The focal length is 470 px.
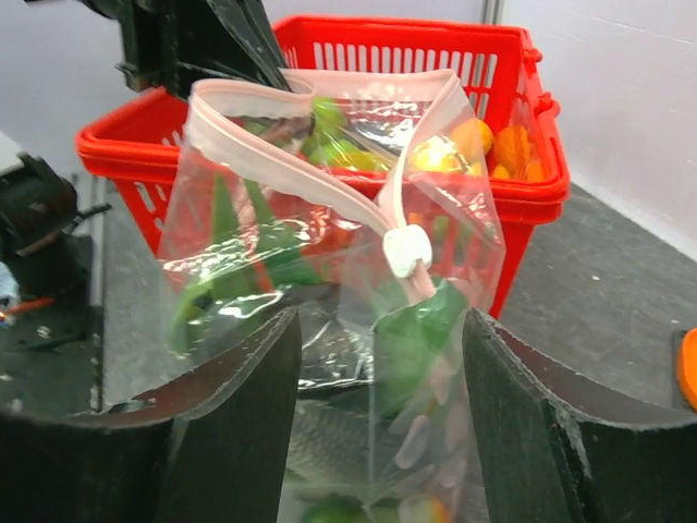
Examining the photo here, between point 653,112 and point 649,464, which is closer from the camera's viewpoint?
point 649,464

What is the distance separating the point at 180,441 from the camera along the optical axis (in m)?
0.063

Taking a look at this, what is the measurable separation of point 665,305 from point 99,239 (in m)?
0.717

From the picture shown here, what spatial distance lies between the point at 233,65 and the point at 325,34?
0.417 metres

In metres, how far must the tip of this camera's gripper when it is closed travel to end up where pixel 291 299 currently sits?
0.042

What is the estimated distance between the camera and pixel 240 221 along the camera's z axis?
17.2 cm

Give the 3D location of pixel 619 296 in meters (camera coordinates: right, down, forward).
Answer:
(0.321, 0.042, 0.531)

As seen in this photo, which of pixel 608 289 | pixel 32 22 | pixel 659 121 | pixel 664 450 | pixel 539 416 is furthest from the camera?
pixel 32 22

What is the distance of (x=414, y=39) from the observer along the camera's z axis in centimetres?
61.3

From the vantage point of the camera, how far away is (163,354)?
1.592ft

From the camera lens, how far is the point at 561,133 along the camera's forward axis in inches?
31.21

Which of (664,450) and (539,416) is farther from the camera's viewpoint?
(539,416)

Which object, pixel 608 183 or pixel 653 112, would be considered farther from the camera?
pixel 608 183

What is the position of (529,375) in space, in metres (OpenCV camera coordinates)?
(0.035, 0.022, 0.087)

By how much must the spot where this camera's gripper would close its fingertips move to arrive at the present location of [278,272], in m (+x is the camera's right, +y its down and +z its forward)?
(-0.036, -0.013, 0.026)

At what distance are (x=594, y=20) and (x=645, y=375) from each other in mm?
545

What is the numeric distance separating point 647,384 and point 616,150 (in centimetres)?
41.3

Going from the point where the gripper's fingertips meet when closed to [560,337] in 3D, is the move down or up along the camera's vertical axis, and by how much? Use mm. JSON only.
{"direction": "down", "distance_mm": 64}

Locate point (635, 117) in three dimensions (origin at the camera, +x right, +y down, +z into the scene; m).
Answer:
(0.419, -0.211, 0.652)

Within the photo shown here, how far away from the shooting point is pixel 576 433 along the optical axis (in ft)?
0.193

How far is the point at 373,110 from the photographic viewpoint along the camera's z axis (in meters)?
0.261

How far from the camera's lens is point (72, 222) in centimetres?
56.9

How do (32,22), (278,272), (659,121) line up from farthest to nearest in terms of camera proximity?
1. (32,22)
2. (659,121)
3. (278,272)

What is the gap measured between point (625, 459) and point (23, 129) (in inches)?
35.05

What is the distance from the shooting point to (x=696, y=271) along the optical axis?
0.563 m

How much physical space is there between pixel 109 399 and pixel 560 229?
1.910 feet

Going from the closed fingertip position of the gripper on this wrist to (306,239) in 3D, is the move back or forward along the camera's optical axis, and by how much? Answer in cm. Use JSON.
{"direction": "forward", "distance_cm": 2.3}
